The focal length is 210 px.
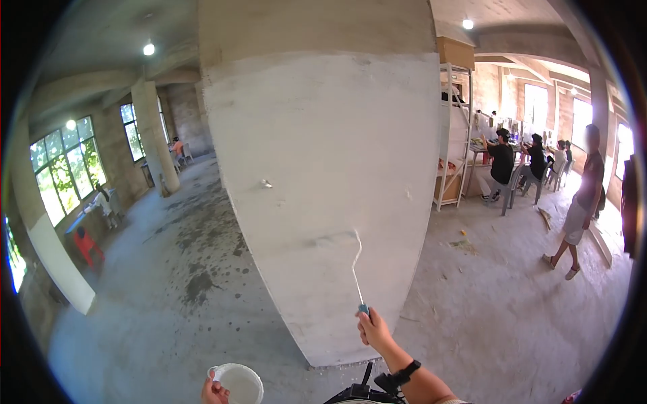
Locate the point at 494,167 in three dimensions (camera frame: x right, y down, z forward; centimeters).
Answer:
(251.7, -56.9, 221.2)

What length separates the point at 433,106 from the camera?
372mm

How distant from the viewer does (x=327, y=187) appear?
17.79 inches

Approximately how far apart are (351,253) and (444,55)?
2.508m

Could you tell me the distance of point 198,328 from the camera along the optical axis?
54.85 inches

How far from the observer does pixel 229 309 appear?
1.622 meters

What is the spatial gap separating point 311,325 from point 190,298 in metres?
1.698

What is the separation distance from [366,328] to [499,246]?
2.535m

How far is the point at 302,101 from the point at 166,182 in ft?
16.295

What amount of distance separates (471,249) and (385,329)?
86.05 inches

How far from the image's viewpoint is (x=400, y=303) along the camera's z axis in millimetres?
733

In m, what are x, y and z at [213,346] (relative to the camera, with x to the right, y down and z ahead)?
(-0.902, 1.165, 1.254)

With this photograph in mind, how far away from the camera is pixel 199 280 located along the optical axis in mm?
1900

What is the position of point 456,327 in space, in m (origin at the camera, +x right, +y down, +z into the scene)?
(1.042, 0.944, 1.154)

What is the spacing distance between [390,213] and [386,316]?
21.00 inches

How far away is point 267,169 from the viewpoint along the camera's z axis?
41.5 cm

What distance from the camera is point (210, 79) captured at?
298 mm

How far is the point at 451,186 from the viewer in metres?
2.484
